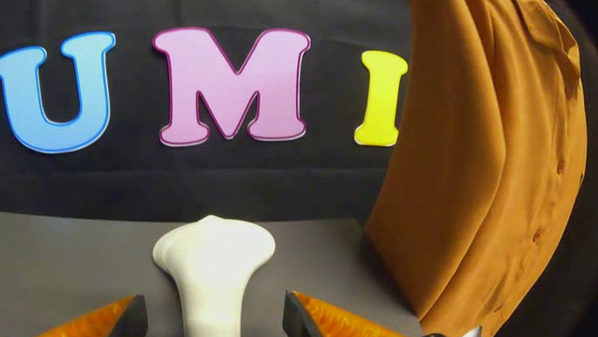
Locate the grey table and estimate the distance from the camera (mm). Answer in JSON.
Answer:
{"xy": [45, 265], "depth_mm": 190}

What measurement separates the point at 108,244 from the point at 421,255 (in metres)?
0.315

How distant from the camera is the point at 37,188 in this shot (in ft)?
1.658

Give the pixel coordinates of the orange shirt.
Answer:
(487, 144)

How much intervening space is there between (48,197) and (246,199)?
0.555 m

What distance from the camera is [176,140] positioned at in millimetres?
618

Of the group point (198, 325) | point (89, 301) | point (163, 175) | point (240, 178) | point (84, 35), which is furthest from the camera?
point (240, 178)

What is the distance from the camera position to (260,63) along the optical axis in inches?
24.33

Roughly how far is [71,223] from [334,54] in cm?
70.2

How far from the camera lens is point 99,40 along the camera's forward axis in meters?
0.449

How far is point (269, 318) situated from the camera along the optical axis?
207 millimetres

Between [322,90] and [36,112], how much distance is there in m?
0.717

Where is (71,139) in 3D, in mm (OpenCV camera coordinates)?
(-525, -88, 507)

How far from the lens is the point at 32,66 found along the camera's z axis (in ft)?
1.286

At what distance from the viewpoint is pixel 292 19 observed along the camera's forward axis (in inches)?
23.74

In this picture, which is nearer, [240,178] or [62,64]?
[62,64]

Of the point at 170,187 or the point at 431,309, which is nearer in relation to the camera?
the point at 431,309

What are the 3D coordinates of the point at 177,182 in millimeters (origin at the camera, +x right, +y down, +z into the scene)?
(-298, 39, 655)

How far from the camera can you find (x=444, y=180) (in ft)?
0.645
